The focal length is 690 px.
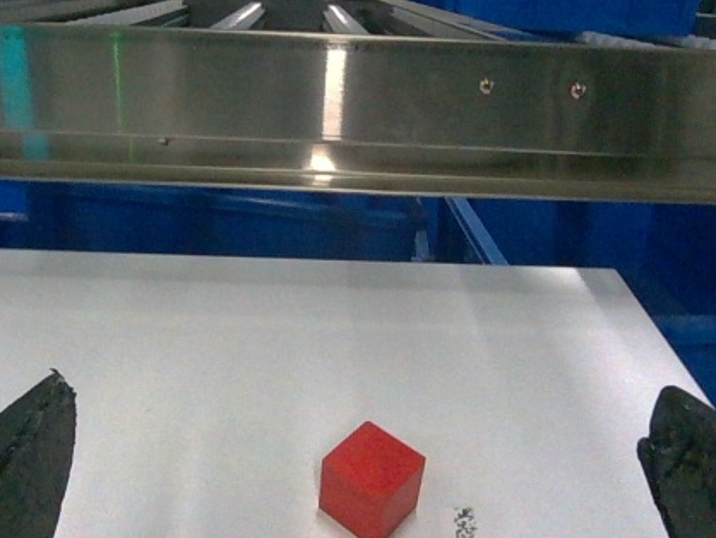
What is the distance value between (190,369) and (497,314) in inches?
8.57

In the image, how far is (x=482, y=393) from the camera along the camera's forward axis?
0.427 meters

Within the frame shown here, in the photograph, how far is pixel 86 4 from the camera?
0.877 metres

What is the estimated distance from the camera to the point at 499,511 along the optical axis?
35.3 cm

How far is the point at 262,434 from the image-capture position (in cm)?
38.2

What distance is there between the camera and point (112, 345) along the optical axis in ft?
1.425

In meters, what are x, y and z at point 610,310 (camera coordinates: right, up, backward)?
(0.182, -0.030, -0.516)

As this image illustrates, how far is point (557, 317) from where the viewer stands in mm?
501

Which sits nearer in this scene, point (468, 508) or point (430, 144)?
point (468, 508)

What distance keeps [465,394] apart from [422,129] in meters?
0.169

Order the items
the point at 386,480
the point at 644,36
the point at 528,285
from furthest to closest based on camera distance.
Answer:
the point at 644,36, the point at 528,285, the point at 386,480

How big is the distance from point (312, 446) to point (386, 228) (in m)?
0.478

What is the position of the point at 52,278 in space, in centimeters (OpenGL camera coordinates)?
(-22.5, -0.7, -48.9)

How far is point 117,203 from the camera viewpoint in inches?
31.30

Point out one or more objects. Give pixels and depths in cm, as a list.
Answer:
- white tabletop (167, 370): 41.9 cm
- magnetic block (370, 484): 31.3 cm

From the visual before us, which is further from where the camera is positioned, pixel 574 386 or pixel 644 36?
pixel 644 36

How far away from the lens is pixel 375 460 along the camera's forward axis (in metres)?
0.324

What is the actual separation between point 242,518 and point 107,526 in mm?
65
